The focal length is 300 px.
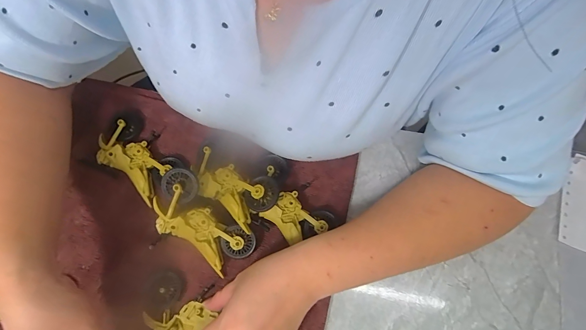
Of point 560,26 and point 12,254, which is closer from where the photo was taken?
point 560,26

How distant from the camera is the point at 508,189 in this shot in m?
0.260

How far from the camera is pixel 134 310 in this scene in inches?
12.25

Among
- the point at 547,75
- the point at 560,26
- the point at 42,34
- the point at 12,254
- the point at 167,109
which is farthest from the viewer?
the point at 167,109

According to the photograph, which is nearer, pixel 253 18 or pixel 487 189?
pixel 253 18

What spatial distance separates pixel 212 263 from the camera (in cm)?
31.6

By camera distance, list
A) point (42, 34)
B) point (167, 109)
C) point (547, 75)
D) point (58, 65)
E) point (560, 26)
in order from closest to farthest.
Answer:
point (560, 26) < point (547, 75) < point (42, 34) < point (58, 65) < point (167, 109)

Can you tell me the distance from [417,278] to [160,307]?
0.901 feet

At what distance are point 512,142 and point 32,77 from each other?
42.9 centimetres

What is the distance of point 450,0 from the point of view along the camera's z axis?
0.619 ft

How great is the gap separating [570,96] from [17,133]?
439 mm

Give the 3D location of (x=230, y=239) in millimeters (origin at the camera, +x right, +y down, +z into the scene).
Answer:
(-65, 77, 315)

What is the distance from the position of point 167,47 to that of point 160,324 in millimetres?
272

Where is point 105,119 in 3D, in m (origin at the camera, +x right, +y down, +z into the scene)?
(-0.227, -0.055, 0.366)

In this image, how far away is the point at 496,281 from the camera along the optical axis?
32.1 centimetres

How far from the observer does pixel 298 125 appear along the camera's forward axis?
28.2 cm

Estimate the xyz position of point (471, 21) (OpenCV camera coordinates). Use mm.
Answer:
(115, -92, 194)

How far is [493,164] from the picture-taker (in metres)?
0.256

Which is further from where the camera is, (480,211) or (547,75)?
(480,211)

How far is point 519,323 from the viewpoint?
12.15 inches

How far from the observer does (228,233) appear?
32.1 centimetres

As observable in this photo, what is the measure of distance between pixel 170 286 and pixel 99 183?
14.7 centimetres

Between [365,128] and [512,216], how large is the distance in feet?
0.499
